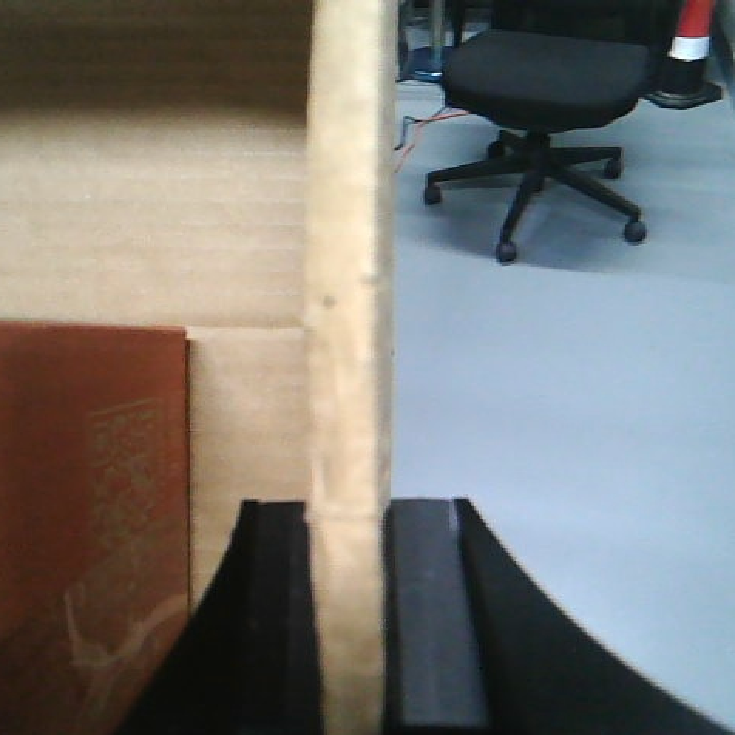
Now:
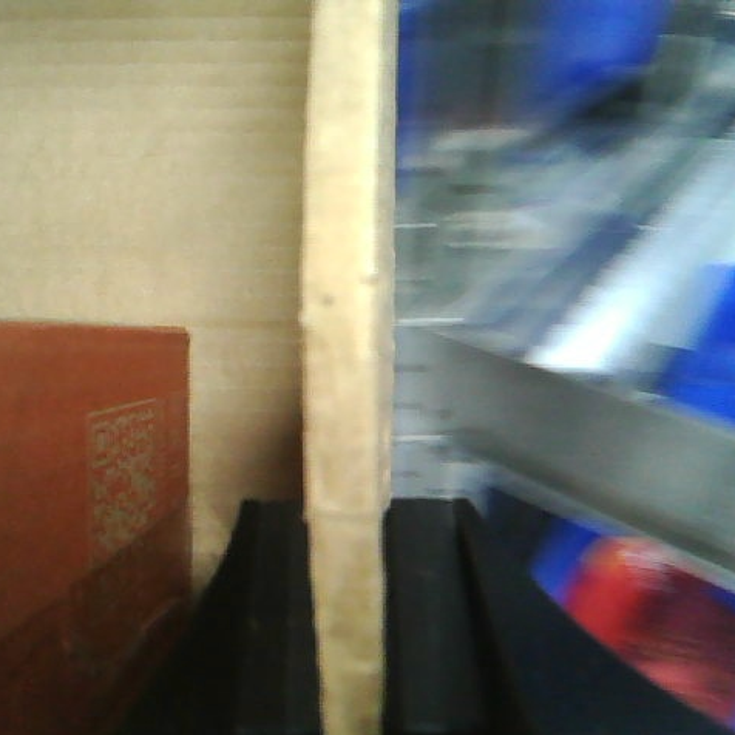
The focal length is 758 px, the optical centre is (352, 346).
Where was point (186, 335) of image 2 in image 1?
[184, 334]
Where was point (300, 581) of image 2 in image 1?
on the gripper
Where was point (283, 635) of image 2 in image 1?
on the gripper
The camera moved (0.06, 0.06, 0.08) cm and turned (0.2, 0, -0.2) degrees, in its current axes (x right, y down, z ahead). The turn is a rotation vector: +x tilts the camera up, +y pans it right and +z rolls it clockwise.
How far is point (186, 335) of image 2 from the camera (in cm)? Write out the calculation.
In image 1: (184, 334)
Lens distortion: small
Without the rotation = (184, 334) rotated by (-0.2, 0, 0.2) degrees = (184, 336)
Disparity in x = 184 − 186 = -2 px, too small to triangulate
Depth by eye ≈ 25.3 cm
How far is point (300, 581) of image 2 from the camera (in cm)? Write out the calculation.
In image 1: it moves with the camera, so can't triangulate
Depth by eye ≈ 9.0 cm
